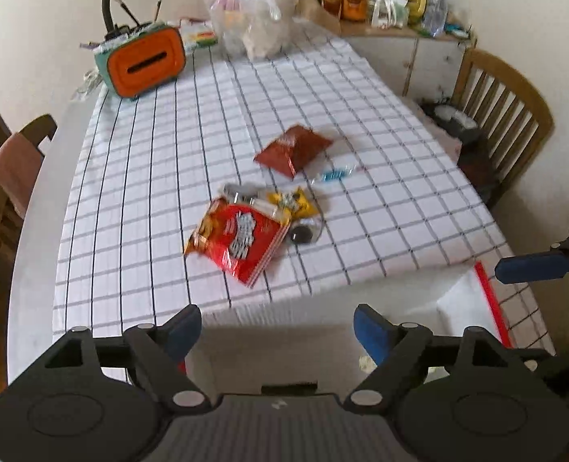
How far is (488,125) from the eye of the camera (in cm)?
90.2

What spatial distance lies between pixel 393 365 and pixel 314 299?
16.3 cm

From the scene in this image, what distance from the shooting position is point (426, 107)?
990 millimetres

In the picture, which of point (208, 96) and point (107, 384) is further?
point (208, 96)

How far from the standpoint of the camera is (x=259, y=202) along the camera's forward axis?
0.386 m

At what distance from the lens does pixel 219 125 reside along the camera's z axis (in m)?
0.522

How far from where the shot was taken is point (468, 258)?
36.1 centimetres

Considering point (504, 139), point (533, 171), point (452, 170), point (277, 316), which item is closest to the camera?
point (277, 316)

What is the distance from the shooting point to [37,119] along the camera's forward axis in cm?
60.0

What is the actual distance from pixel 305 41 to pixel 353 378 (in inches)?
32.31

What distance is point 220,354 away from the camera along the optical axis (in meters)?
0.296

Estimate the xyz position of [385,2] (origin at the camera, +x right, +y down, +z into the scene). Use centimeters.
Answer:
(31.0, -69.9, 69.5)

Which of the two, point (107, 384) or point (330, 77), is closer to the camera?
point (107, 384)

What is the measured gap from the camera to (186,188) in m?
0.438

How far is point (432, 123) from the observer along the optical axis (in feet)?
3.092

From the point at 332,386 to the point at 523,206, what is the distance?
1024 millimetres

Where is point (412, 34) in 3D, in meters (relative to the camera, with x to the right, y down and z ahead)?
(0.418, -0.637, 0.770)

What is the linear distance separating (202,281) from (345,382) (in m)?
0.202

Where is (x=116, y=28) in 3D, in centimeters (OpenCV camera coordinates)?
(-39.6, -48.5, 52.0)

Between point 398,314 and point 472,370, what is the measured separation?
27.7cm

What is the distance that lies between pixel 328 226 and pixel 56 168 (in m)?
0.550

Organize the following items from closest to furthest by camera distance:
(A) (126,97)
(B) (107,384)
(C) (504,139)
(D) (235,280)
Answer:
(B) (107,384), (D) (235,280), (A) (126,97), (C) (504,139)

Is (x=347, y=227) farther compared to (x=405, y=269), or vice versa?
(x=347, y=227)
